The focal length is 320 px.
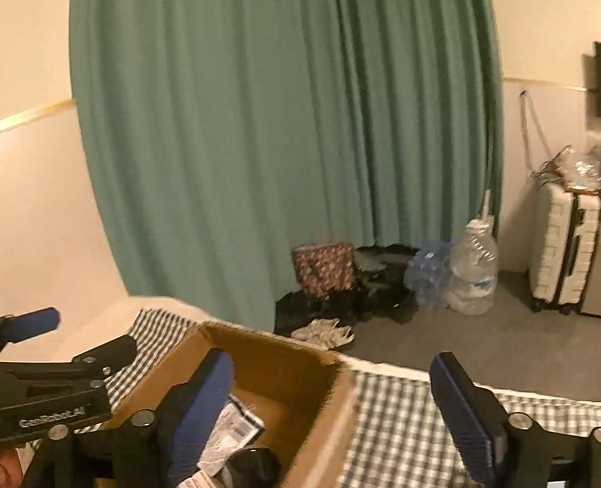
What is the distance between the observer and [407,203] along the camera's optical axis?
1.935m

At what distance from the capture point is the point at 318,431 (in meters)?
0.250

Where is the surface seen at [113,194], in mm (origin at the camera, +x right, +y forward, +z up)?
(-556, 833, 153)

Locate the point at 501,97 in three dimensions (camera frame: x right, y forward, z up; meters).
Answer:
(1.030, 1.334, 0.803)

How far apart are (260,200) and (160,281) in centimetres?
56.0

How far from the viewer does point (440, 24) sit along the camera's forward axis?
1.375m

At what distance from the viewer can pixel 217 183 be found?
110.2 cm

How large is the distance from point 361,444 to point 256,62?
1345 mm

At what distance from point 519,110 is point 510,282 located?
965mm

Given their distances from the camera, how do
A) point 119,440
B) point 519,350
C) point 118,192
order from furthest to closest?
point 519,350
point 118,192
point 119,440

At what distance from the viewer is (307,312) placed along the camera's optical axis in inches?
59.97

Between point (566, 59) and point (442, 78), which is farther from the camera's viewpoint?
point (442, 78)

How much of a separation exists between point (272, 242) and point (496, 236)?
1.284 m

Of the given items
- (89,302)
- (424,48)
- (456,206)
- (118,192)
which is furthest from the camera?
(456,206)

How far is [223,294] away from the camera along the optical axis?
116.4 centimetres

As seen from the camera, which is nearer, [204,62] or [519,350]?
[204,62]

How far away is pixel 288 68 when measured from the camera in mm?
1364

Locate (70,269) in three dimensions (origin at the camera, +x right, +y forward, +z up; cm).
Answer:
(-56.5, 63.8, -4.7)

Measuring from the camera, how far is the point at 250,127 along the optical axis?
48.78 inches

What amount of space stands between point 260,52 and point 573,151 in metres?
1.524

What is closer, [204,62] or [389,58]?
[204,62]

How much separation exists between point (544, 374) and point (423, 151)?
4.514 feet

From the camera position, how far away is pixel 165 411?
87 mm
